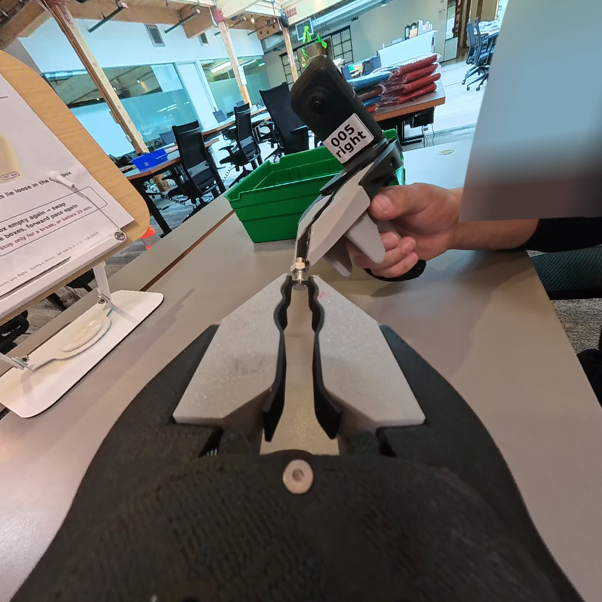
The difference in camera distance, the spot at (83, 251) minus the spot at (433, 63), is -1158 mm.
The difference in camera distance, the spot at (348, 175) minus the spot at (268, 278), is -183 mm.
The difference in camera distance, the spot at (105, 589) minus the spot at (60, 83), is -4936 mm.
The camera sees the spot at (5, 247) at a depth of 264 mm.
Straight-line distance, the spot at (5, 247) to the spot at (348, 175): 357 mm.
